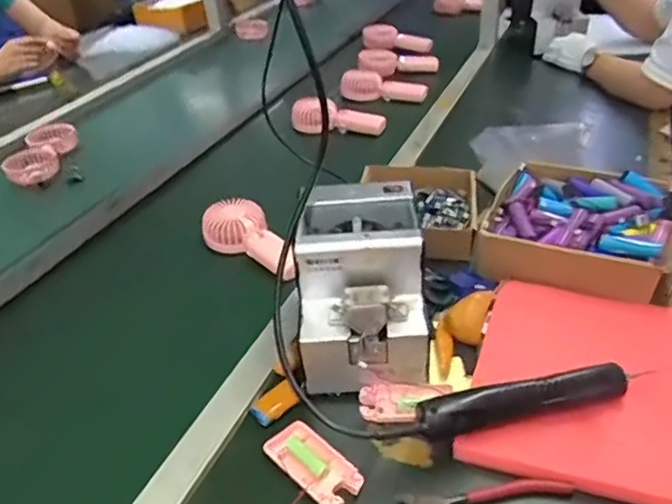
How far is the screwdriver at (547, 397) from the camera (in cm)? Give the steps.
Edge pixels: (419, 427), (651, 371)
True span parallel to the image plane ≈ 21.9 cm
Span in pixels = √((651 - 419)² + (427 - 371)²) = 239 px
Focal length ≈ 600 px
Depth = focal length × true span / span in pixels = 600 × 21.9 / 239 = 55.0 cm
